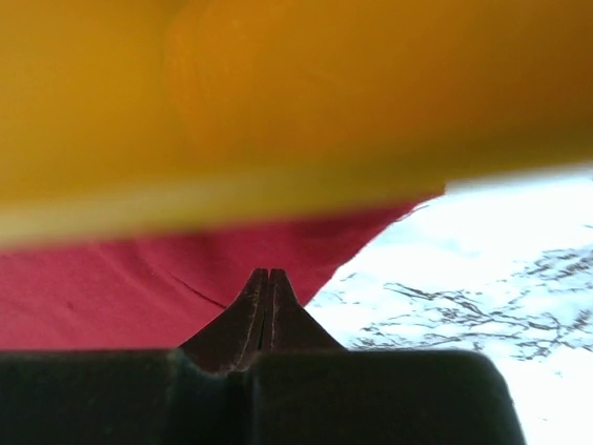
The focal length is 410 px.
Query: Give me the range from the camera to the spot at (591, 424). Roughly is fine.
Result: ~8 inches
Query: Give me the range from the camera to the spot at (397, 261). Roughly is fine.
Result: ~6 inches
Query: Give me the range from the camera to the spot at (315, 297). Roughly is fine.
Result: ~7 inches
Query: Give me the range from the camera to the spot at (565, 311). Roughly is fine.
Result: ~6 inches
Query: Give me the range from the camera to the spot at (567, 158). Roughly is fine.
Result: ~5 inches
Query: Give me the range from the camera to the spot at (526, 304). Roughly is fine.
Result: ~6 inches
